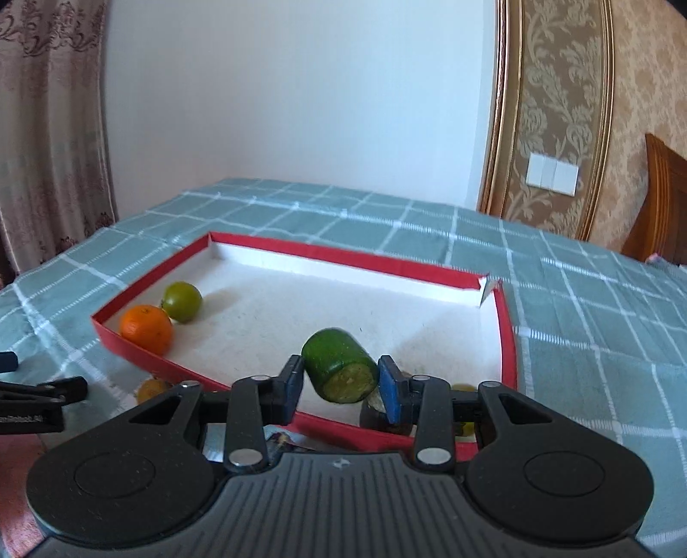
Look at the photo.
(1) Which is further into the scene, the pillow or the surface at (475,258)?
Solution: I'd need a view that shows the pillow, and this one doesn't.
(2) Locate a red box with one point.
Solution: (129,348)
(3) Give the 3D distance separating the surface at (133,223) and the green round fruit at (183,301).
Solution: Best guess: 352 millimetres.
